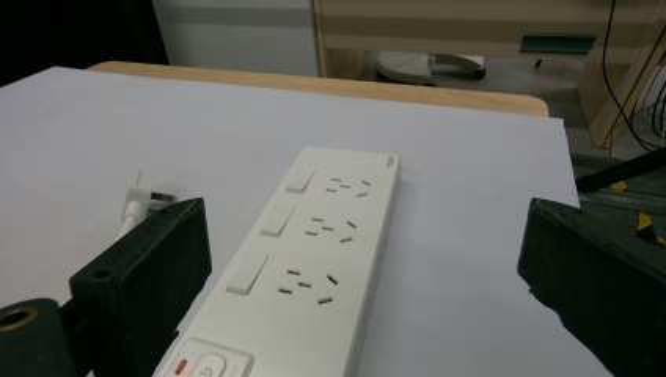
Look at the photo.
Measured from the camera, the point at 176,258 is 0.077 metres away.
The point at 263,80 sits 0.535 metres from the camera.
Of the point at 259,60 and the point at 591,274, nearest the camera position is the point at 591,274.
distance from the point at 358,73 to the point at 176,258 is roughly 2.037 metres
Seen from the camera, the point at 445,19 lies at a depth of 1.294 metres.
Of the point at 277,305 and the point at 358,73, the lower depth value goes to the point at 277,305.
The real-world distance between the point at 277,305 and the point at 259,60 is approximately 1.625 metres.
